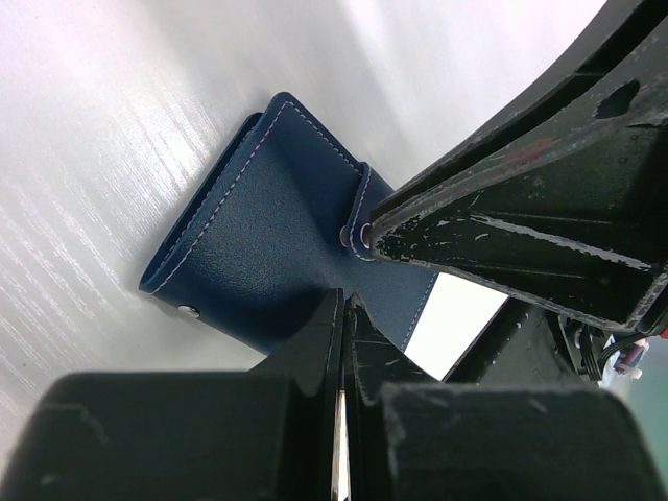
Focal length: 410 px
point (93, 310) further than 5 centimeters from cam Yes.
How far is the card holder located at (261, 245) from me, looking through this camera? Roughly 13.5 centimeters.
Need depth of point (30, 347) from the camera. Roughly 11.2 centimeters.
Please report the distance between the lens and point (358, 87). Roughly 17.4 centimeters.
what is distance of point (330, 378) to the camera Roughly 7.6 centimeters.
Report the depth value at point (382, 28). Roughly 18.0 centimeters.
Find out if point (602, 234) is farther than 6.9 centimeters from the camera Yes.
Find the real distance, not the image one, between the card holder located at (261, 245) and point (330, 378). Roughly 6.9 centimeters.
